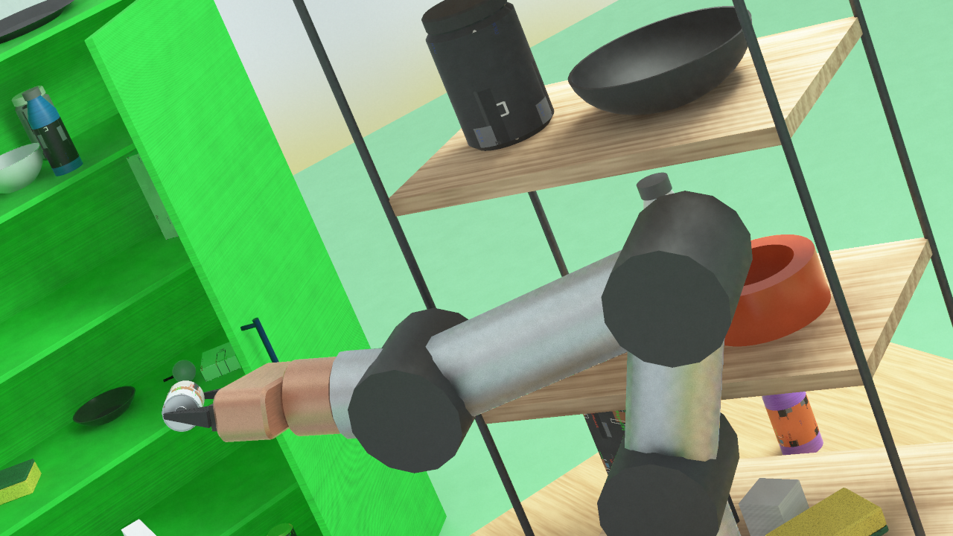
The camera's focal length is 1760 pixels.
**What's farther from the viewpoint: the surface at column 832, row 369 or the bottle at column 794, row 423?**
That's the bottle at column 794, row 423.

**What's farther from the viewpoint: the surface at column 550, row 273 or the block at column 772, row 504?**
That's the surface at column 550, row 273.

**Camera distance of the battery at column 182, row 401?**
The battery at column 182, row 401 sits about 1.51 meters away.

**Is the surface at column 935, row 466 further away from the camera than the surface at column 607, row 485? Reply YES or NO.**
YES

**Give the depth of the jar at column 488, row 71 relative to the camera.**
The depth is 1.50 meters.

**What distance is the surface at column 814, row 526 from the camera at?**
Estimated at 1.57 meters.

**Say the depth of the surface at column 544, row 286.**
About 1.39 meters from the camera.

